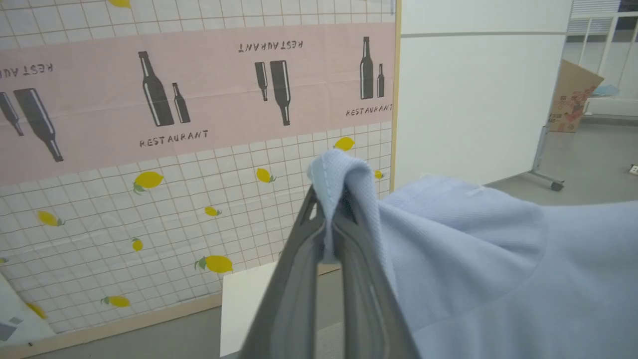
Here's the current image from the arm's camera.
spatial distance the cardboard box located at (573, 97) to the white panel located at (478, 99) (mm): 1476
farther target (the white panel located at (478, 99), the cardboard box located at (573, 97)): cardboard box
the lemon-patterned screen located at (164, 210) depth value (mm): 691
pixel (69, 345) vs pixel (201, 103) depth delta (mm): 134
estimated depth of pixel (173, 55) (mm): 563
sensor-to-pixel (536, 183) distance (mm): 1434
